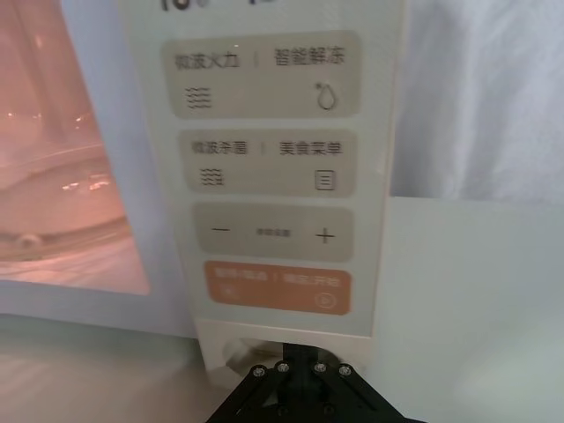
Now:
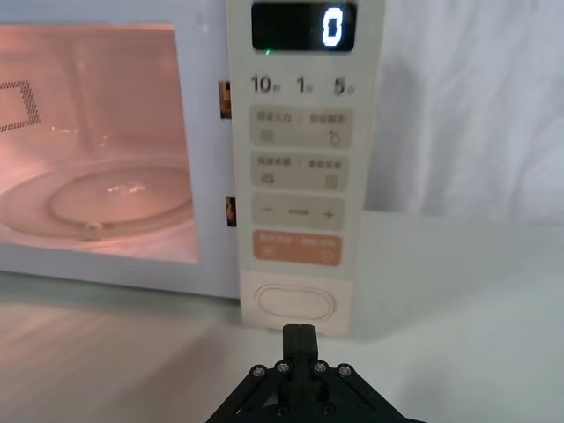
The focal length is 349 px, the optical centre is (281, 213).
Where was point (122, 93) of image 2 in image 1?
hidden
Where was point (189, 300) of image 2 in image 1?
[151, 338]
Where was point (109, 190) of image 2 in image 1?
[65, 189]
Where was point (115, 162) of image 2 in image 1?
[86, 151]
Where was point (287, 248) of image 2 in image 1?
[261, 288]
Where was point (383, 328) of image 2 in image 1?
[421, 381]
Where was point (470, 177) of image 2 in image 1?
[526, 148]
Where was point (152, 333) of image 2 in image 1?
[91, 393]
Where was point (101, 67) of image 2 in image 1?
[60, 35]
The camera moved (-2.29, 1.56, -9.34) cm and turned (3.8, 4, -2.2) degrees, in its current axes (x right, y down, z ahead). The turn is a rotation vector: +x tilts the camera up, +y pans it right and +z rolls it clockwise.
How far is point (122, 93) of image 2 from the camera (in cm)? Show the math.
In image 1: hidden, so can't triangulate
Estimated depth ~ 50.5 cm
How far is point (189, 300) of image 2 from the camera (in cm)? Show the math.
In image 1: (151, 338)
Lens distortion: small
Without the rotation = (151, 338) rotated by (-3.8, -4, 2.2) degrees = (113, 363)
Parallax in x = 113 - 189 = -76 px
Pixels from centre = 113 - 281 = -168 px
Depth = (focal length * move right - pixels from centre * move ahead) / parallax = (349 * (-2.29) - (-168) * (-9.34)) / (-76) = (-799.21 - 1569.12) / (-76) = -2368.33 / (-76) = 31.2 cm
